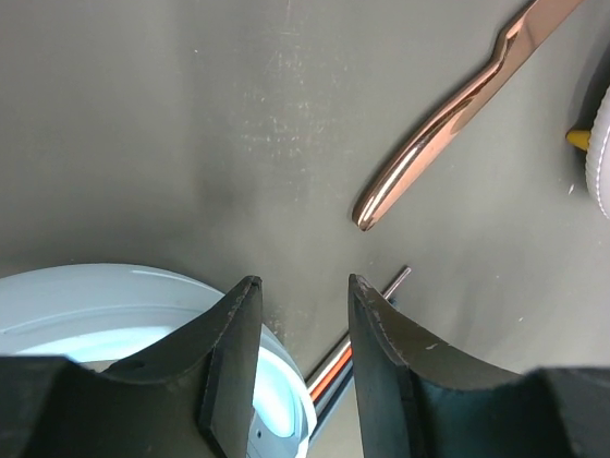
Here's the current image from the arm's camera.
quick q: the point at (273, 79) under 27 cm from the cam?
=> yes
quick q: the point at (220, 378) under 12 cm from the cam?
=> yes
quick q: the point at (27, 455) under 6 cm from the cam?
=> yes
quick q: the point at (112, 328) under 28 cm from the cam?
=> yes
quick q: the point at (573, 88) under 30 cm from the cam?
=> yes
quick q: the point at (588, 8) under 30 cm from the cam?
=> yes
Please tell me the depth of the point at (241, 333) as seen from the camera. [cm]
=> 10.6
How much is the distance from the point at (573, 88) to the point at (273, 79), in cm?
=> 16.6
